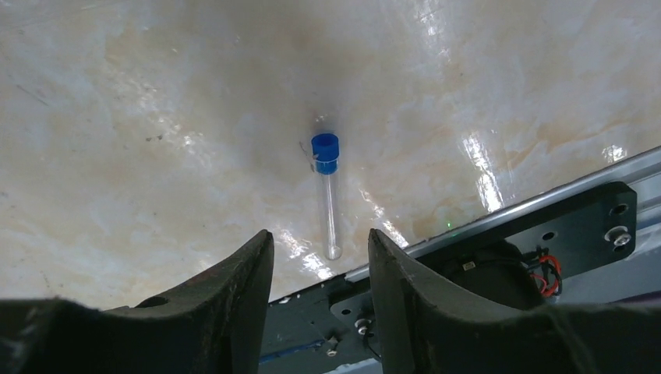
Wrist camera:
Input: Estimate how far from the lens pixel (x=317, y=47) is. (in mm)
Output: Pixel (x=317, y=47) sits about 137mm away.
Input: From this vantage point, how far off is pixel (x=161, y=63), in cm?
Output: Depth: 13.6cm.
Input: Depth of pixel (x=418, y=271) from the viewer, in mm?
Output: Maybe 97mm.
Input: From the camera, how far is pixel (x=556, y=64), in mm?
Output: It's roughly 148mm from the lens.
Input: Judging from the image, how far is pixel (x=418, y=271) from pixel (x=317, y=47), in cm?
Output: roughly 9.6cm
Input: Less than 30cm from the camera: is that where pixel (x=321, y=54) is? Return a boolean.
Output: True
